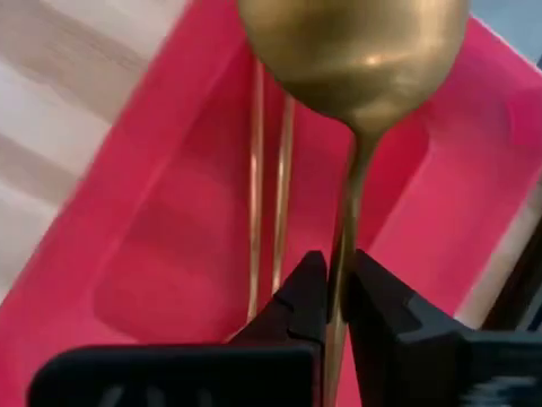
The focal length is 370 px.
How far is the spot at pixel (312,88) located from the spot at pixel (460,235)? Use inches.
As the crow flies, the spot at pixel (312,88) to the spot at pixel (460,235) is 6.2 in.
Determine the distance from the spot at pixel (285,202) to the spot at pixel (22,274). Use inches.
The Euclidean distance from the spot at pixel (285,202) to the spot at pixel (22,274) measures 4.9 in.
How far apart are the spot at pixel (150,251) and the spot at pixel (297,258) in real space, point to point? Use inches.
From the spot at pixel (150,251) to the spot at pixel (297,258) it is 2.8 in.
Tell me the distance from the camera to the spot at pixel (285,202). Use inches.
The camera sees the spot at pixel (285,202) at a depth of 7.3 in.
